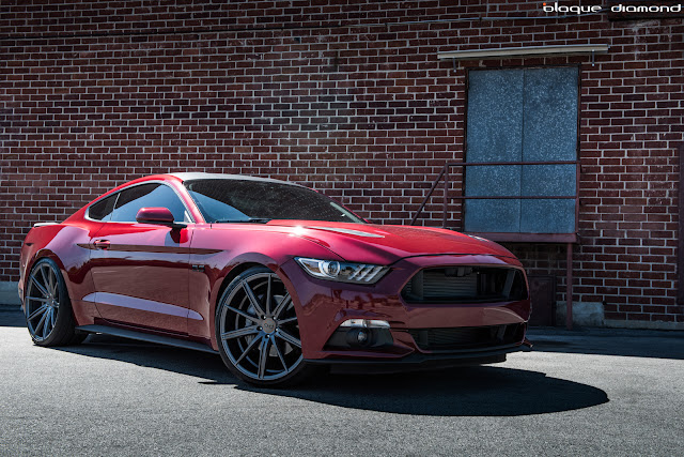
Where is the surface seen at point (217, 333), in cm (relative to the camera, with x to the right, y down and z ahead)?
(-77, 65, 491)

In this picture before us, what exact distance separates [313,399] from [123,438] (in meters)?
1.22

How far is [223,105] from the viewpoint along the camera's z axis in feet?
38.5

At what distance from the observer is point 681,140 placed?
1027 centimetres

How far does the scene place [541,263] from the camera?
34.4ft

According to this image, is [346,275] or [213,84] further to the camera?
[213,84]

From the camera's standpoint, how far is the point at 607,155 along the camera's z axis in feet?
34.3

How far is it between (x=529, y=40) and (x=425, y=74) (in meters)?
1.46

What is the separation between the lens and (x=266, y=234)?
480cm

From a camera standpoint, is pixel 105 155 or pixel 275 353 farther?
pixel 105 155

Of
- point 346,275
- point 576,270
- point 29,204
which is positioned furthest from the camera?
point 29,204

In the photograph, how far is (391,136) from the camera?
1110 cm

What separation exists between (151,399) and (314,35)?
8.09 meters

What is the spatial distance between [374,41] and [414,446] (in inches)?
342

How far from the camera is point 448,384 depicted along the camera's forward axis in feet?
16.3

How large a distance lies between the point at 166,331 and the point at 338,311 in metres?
1.60

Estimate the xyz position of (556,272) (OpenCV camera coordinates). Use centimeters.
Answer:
(281, 57, 1043)

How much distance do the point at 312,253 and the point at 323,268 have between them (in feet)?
0.41

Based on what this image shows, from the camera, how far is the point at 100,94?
12227mm

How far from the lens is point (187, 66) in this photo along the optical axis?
11914 millimetres

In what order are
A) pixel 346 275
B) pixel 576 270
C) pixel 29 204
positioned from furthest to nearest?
1. pixel 29 204
2. pixel 576 270
3. pixel 346 275

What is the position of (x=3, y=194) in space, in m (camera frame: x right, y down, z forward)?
(-5.30, -0.54, 12.45)

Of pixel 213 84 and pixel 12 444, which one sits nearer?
pixel 12 444
